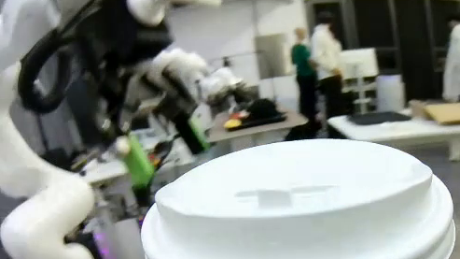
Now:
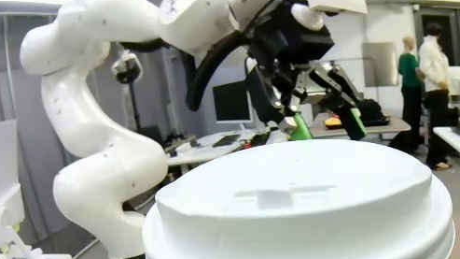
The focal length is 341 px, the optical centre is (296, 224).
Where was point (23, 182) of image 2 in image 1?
out of view
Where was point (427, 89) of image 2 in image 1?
[321, 77]
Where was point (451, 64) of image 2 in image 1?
[344, 48]
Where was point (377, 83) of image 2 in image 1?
[272, 75]
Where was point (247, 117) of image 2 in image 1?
[147, 125]
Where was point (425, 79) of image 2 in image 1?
[318, 67]
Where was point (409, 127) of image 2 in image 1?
[305, 120]
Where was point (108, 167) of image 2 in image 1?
[47, 207]
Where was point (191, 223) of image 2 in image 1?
on the gripper
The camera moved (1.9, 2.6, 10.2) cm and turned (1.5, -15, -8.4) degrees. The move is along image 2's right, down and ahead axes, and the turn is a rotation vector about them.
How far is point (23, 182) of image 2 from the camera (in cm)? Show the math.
Same point in image 1: out of view, so can't triangulate
Depth by eye: about 255.5 cm
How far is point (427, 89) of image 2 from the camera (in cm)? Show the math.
Same point in image 1: (321, 77)
Lens distortion: too large to triangulate
Depth by eye: about 357.3 cm
